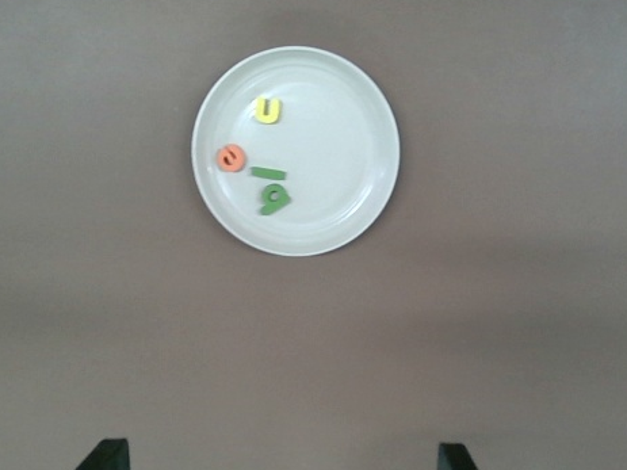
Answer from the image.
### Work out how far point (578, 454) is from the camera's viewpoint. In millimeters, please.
596

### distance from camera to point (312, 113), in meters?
0.522

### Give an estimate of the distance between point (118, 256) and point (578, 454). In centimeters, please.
57.2

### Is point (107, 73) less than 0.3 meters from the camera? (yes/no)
No

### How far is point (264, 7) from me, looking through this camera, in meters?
0.505

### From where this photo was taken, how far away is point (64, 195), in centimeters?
54.4

